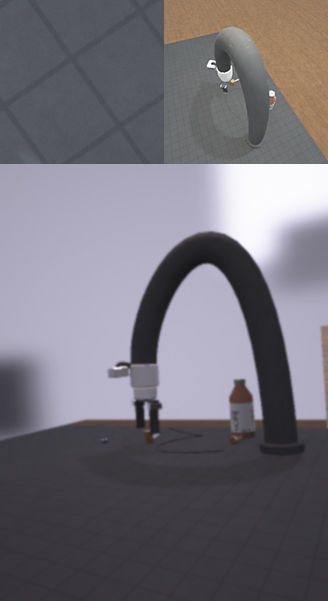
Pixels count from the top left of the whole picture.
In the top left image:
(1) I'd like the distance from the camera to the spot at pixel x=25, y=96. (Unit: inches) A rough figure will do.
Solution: 7
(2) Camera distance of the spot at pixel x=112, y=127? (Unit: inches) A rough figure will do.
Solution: 7
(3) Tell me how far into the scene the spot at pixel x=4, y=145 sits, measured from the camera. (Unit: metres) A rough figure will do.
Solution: 0.18
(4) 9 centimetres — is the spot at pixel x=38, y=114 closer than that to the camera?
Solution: no
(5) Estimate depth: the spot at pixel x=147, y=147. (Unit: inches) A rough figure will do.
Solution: 7
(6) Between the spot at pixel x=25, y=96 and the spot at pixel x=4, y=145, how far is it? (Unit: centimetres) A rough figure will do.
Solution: 2
